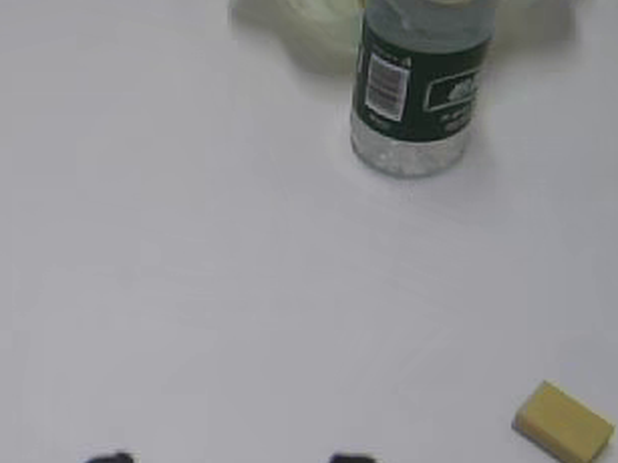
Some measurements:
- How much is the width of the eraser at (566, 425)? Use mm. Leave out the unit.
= 23
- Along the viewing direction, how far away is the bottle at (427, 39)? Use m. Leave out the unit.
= 0.429
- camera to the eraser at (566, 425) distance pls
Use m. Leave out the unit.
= 0.385
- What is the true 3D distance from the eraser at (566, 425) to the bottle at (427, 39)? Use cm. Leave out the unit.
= 17.1
